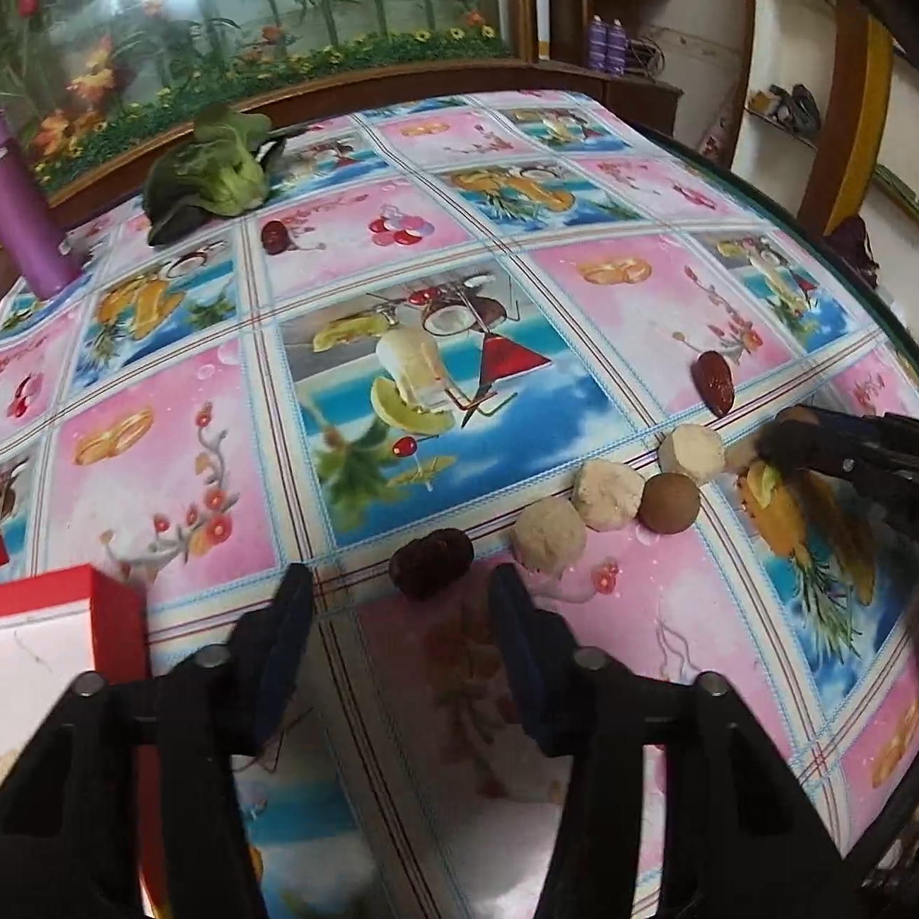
**Question:** Does the dark date at 430,564 measure less than 3.2 cm from side to side? Return a boolean.
**Answer:** true

**Question:** How much does the dark date at 430,564 measure along its longest side?
**Answer:** approximately 2.7 cm

**Question:** I'd like to know which is nearer the camera: the leafy green vegetable or the red date at 712,384.
**Answer:** the red date

**Question:** Distance between the leafy green vegetable at 213,174 and the red-rimmed tray at 114,609 please
**Answer:** approximately 30.6 cm

